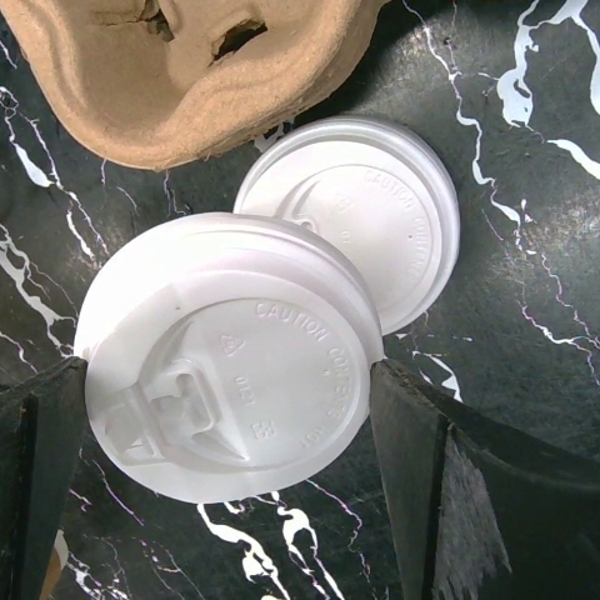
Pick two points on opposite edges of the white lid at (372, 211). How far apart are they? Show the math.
Physical size ≈ 8.1 cm
Opposite edges: (283, 139), (449, 274)
Size in the image = √((449 - 283)² + (274 - 139)²) = 214 px
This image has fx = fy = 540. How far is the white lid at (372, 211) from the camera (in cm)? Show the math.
Distance = focal length · physical size / size in the image = 540 · 8.1 / 214 = 20.4 cm
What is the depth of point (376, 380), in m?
0.136
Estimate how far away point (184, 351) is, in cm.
14.1
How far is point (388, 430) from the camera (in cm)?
12.6
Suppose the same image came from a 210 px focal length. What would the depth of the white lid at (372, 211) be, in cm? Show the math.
Distance = focal length · physical size / size in the image = 210 · 8.1 / 214 = 7.9 cm
